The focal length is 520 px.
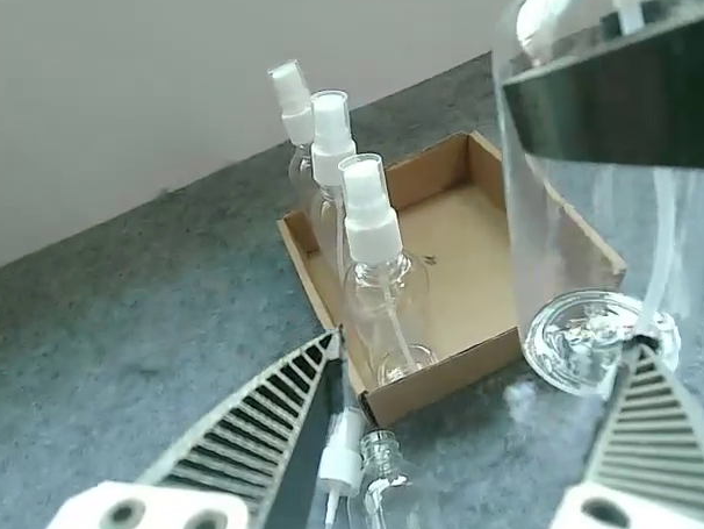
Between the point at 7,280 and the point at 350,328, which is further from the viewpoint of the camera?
the point at 7,280

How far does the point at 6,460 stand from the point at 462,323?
29.5 cm

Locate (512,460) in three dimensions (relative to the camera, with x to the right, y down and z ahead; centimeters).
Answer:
(7.9, 9.6, 25.6)

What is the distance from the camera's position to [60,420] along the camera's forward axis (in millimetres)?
338

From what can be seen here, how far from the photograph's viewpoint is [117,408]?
33.3 cm

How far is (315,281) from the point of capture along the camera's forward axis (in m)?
0.360

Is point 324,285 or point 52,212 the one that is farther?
point 52,212

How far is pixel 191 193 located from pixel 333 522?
0.310m

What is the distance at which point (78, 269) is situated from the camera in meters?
0.432

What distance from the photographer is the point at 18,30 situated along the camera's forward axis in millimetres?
365

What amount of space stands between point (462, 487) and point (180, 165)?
0.356 metres

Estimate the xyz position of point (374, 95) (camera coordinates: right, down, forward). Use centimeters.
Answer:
(2.2, -16.0, 49.7)

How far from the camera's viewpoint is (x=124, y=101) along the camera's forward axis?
1.385 ft

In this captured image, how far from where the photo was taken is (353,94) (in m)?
0.490

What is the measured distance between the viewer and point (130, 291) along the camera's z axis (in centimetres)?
40.0

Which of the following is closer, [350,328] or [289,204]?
[350,328]

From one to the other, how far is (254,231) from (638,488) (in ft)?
1.180
